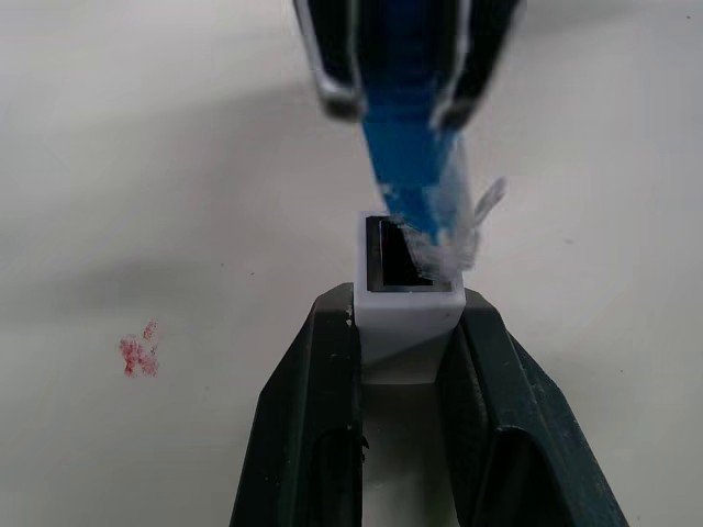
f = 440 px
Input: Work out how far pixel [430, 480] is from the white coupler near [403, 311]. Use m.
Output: 0.035 m.
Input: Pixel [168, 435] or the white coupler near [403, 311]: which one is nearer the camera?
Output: The white coupler near [403, 311].
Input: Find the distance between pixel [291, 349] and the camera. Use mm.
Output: 71 mm.
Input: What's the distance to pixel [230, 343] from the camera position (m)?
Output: 0.102 m.
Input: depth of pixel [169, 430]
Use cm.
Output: 9.2 cm.
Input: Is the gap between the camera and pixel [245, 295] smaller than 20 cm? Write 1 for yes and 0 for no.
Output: 1
